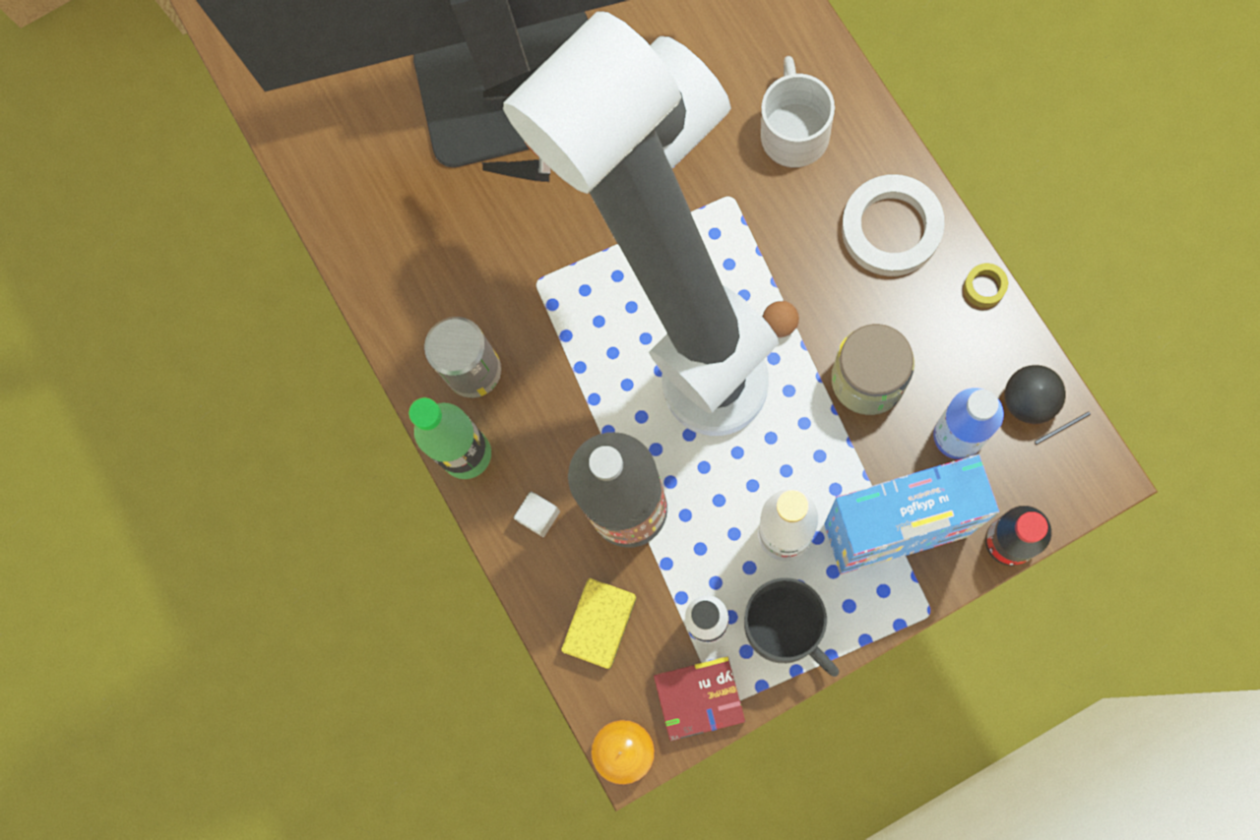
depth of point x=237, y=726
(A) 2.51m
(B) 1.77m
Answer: A
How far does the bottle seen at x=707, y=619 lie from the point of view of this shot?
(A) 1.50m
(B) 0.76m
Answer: A
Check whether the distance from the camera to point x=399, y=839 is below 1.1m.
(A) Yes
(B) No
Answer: B
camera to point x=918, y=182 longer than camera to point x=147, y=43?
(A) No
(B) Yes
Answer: A
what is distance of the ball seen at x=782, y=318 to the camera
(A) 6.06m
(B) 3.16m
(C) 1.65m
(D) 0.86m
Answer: C
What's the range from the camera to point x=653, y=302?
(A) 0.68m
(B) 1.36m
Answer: B
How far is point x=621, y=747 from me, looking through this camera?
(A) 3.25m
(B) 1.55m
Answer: B
